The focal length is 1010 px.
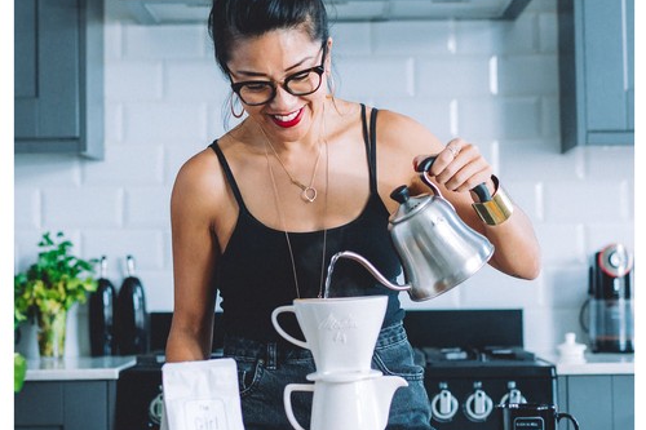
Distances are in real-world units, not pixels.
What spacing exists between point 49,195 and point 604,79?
179 cm

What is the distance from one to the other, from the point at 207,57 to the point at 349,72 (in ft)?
1.53

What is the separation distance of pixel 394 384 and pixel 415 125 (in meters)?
0.71

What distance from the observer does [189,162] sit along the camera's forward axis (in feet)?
6.01

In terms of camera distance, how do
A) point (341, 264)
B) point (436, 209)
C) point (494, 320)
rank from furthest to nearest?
point (494, 320) > point (341, 264) > point (436, 209)

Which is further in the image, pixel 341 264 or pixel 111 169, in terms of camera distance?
pixel 111 169

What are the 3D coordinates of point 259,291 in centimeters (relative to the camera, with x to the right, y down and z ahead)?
(-11, 13, 178)

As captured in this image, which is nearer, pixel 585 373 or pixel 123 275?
pixel 585 373

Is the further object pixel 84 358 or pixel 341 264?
pixel 84 358

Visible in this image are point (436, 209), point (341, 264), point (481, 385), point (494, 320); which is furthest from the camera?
point (494, 320)

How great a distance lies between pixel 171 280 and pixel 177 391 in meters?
2.12

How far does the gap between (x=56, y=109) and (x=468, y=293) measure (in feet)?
4.63

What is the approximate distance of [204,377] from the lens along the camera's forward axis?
3.88 feet

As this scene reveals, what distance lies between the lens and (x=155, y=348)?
3198 mm

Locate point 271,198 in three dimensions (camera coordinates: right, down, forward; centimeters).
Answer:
(-9, -3, 182)

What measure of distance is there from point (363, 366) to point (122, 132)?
222 cm

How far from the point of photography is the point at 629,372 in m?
2.76

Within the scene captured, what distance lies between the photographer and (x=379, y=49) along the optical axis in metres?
3.27

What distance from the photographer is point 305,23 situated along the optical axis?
1653 millimetres

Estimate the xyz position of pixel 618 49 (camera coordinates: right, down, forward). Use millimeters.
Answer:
(883, -495, 3003)

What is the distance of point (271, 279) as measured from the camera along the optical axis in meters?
1.77

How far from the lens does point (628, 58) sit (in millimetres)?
2983

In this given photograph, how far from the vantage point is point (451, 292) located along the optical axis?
10.6ft
